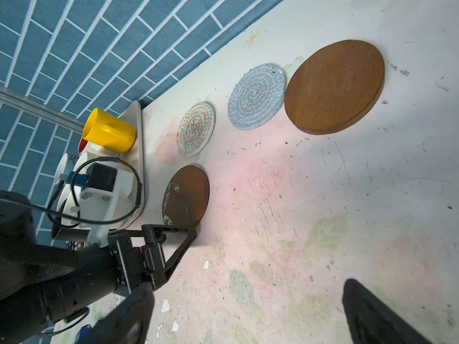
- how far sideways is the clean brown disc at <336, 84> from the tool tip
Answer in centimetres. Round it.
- Approximately 11 cm right.
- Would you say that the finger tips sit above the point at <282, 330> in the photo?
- Yes.
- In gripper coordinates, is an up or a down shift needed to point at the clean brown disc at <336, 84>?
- Move the gripper up.
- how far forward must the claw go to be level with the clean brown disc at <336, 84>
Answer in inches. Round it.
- About 7 in, forward only.
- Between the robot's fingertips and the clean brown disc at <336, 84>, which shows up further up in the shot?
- The clean brown disc at <336, 84> is further up in the shot.
